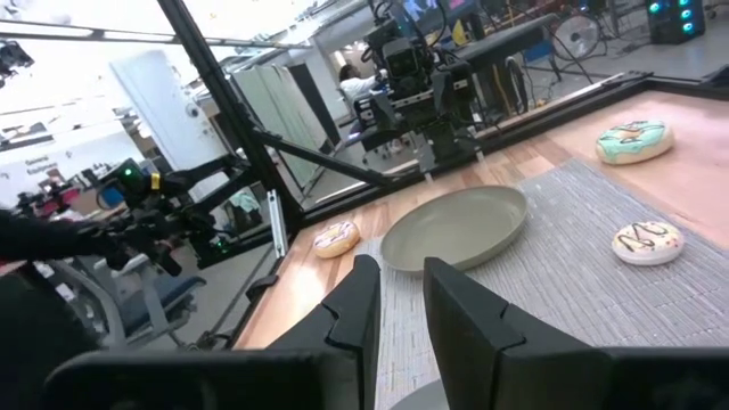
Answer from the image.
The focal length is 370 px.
(1) Should the hand be moved left or right to match up with the white donut seen at (649,243)?
Solution: Right, judging by the image.
(2) How far forward until the jaws are level with the white donut seen at (649,243)?
Solution: Estimated 181 mm.
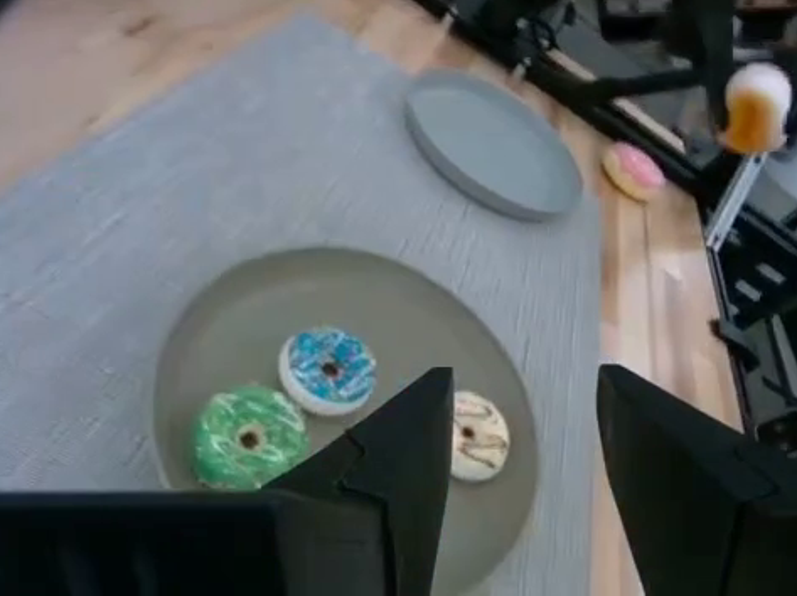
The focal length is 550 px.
(3) Should the hand be moved left or right to match up with the larger turquoise-iced donut seen at (250,438)?
Solution: Left, judging by the image.
(4) How far forward until the jaws are level with the tiny blue donut seen at (326,359)?
Solution: Estimated 154 mm.
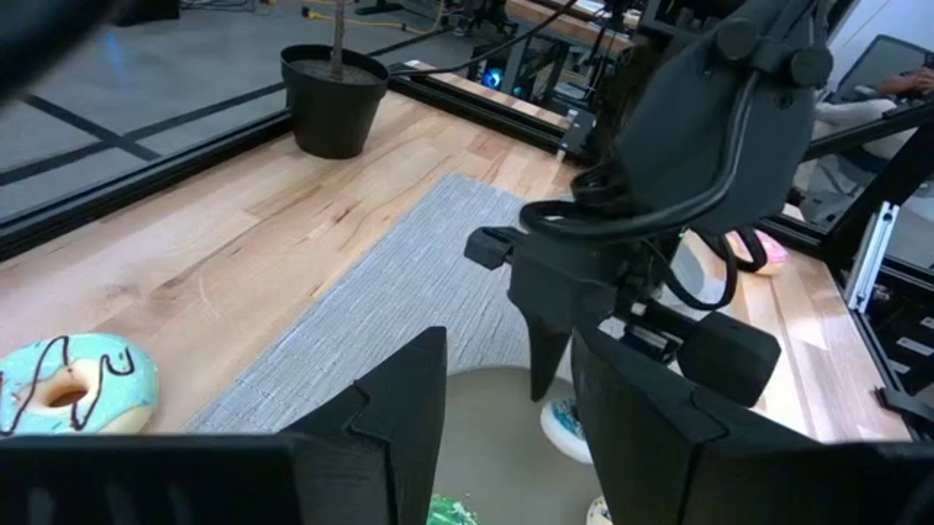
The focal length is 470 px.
(5) Should the hand be moved left or right to match up with the small pale donut seen at (79,381)?
Solution: Left, judging by the image.
(6) How far forward until the jaws are level with the small pale donut seen at (79,381)?
Solution: Estimated 129 mm.
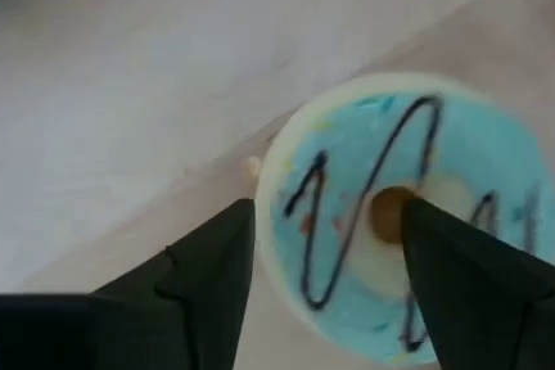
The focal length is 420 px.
(7) Should the hand be moved left or right to match up with the tiny blue donut seen at (400,136)?
Solution: Right, judging by the image.
